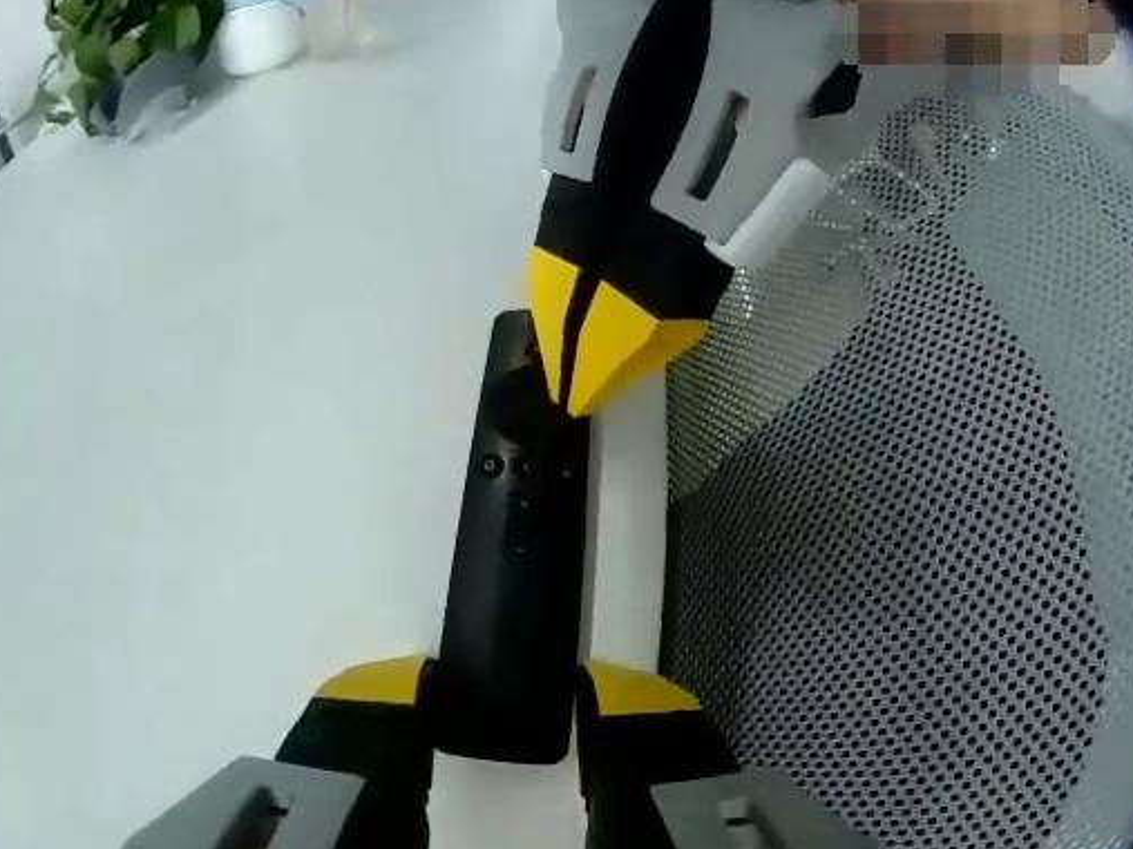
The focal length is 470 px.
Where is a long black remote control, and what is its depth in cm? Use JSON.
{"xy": [508, 666], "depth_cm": 12.4}
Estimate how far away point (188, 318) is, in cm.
18.8
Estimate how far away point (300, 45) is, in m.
0.395
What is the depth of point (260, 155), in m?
0.268
